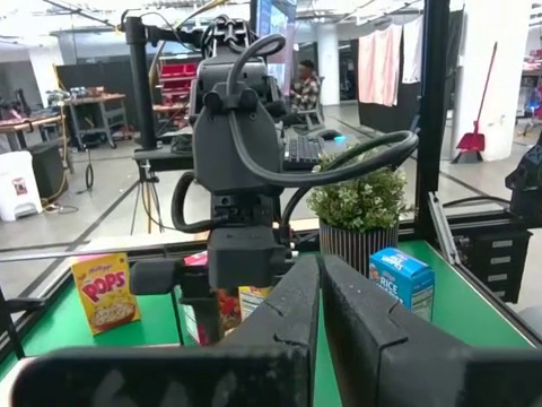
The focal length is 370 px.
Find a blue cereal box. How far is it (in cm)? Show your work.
Pixel: (400, 273)
Edge pixels: (375, 254), (433, 299)
Span in the image = √((433 − 375)² + (299 − 254)²) = 73 px
Physical span ≈ 8.6 cm
Depth = focal length × physical span / span in the image = 370 × 8.6 / 73 = 43.6 cm
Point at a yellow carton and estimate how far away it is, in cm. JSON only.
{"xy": [101, 271], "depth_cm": 53.2}
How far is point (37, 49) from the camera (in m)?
4.53
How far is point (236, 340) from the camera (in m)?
0.06
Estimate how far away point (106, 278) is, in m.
0.54
